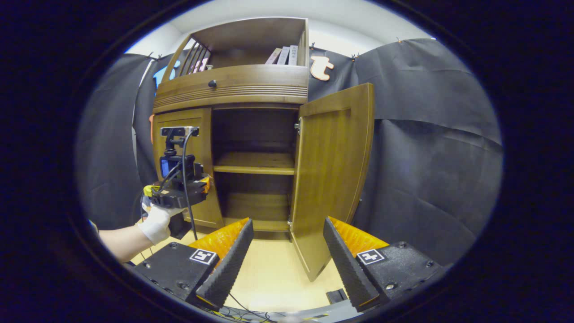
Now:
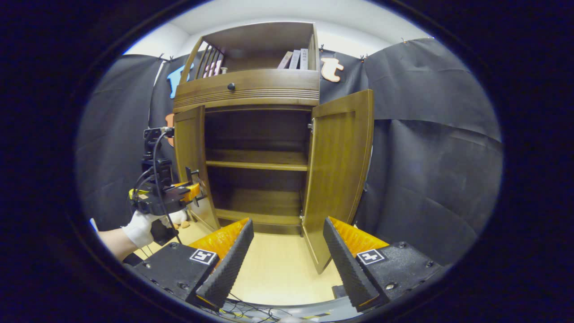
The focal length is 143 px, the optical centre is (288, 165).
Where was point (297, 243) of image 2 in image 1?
[286, 249]
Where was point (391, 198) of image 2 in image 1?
[381, 199]
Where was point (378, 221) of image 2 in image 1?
[369, 224]
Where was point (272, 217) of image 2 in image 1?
[259, 222]
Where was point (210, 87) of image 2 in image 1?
[192, 85]
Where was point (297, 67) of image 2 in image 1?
[285, 63]
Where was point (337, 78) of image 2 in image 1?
[326, 76]
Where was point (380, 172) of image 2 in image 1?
[370, 173]
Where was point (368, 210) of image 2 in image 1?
[358, 213]
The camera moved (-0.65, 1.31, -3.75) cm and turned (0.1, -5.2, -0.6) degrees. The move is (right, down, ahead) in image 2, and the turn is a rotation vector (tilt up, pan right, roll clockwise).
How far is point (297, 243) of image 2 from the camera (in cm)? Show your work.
In image 1: (286, 249)
Lens distortion: too large to triangulate
Estimated depth ≈ 55.9 cm
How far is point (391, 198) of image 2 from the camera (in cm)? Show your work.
In image 1: (381, 199)
Lens distortion: too large to triangulate
Estimated depth ≈ 72.6 cm
